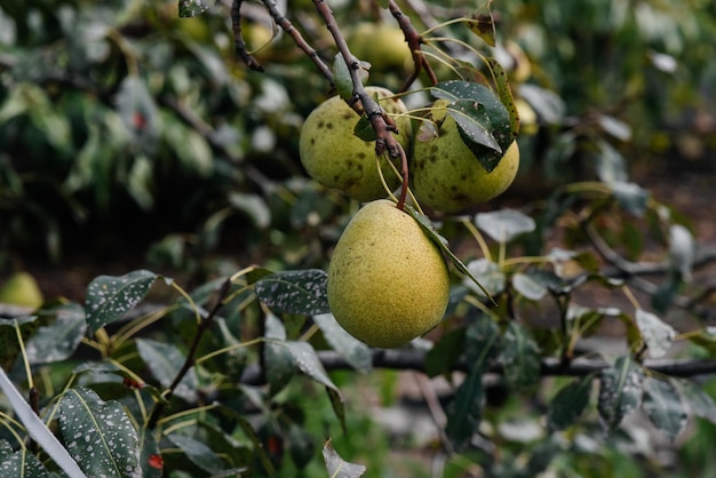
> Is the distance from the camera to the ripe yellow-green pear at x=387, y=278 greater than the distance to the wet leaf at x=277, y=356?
No.
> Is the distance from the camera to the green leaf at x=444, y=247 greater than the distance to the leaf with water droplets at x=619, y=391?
No.
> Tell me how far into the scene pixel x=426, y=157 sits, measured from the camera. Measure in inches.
31.7 in.
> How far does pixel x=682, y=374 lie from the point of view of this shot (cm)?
104.0 cm.
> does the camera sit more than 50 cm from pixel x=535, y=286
Yes.
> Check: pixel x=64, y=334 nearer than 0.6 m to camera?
No.
